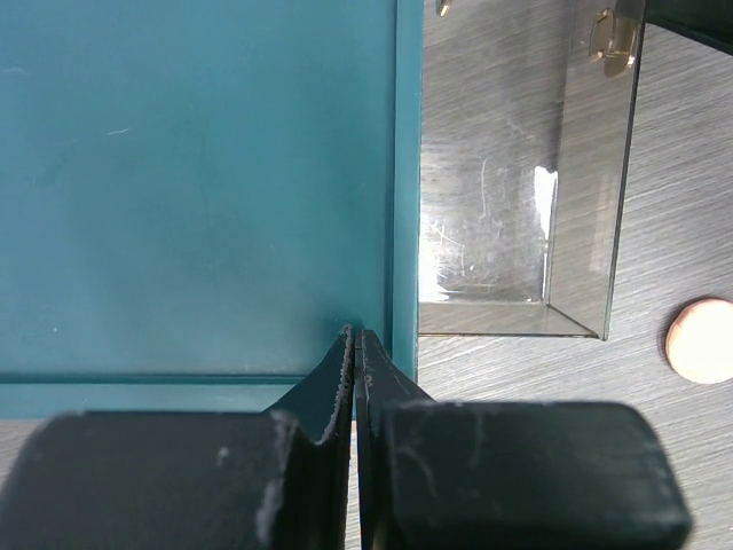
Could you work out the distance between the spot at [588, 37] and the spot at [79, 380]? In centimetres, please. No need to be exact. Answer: ~32 cm
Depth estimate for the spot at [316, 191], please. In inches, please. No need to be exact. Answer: ~6 in
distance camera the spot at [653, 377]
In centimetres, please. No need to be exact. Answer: ~32 cm
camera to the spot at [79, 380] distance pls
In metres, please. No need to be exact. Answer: ~0.15 m
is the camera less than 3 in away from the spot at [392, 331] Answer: No
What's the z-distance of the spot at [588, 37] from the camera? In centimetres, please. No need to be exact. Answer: ~28 cm
